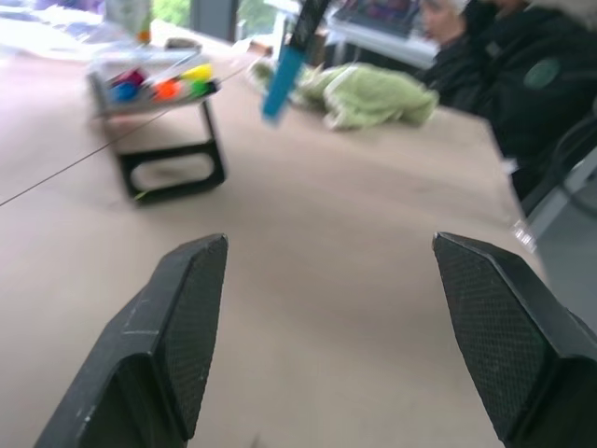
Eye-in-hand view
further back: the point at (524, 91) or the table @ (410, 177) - The point at (524, 91).
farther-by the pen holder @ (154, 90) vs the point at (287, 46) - 4.0 centimetres.
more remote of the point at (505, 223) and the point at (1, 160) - The point at (505, 223).
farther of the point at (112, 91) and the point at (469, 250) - The point at (112, 91).
